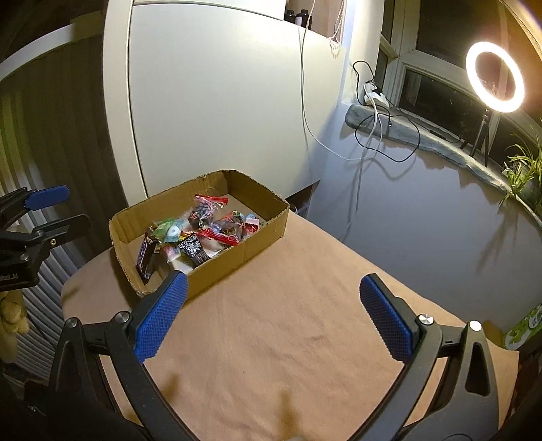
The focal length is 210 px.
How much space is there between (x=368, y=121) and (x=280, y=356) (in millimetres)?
656

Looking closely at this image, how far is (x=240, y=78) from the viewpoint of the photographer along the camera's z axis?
33.5 cm

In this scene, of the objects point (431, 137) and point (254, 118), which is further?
point (431, 137)

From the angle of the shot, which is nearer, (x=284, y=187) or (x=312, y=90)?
(x=312, y=90)

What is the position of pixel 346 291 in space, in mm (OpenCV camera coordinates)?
(112, 114, 282)

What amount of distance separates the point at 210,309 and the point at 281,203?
19.6 cm

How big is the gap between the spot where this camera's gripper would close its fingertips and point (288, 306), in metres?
0.16

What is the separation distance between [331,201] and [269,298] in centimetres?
62.2

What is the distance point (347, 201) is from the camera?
76.1 cm

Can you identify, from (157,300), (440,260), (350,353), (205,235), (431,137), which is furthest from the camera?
(440,260)

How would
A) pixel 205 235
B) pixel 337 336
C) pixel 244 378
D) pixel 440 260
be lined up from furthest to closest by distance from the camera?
pixel 440 260
pixel 205 235
pixel 337 336
pixel 244 378

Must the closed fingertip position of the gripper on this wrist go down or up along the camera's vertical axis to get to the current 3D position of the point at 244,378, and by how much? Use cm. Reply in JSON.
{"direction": "down", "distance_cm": 14.6}

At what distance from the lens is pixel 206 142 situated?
36.7cm

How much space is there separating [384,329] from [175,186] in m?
0.36

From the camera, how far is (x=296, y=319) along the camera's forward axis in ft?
0.81

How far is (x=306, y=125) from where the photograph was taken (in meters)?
0.56

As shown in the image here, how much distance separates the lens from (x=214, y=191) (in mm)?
410

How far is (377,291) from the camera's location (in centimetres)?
8.5

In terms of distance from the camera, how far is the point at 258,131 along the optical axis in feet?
1.47

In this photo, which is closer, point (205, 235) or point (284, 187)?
point (205, 235)

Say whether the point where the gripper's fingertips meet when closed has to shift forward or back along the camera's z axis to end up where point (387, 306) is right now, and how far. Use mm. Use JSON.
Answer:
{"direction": "back", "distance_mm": 55}

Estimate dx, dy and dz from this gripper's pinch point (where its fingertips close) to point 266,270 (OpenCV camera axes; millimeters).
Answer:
(-9, 47, 175)

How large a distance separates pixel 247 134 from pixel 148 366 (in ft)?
1.47

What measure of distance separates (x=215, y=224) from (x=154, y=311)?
0.21 m

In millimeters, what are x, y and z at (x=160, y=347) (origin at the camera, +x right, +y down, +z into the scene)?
(-134, 160, 188)

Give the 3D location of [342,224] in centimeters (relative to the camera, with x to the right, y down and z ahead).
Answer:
(29.0, 3.9, 81.6)

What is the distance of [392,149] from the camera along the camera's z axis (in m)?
0.56
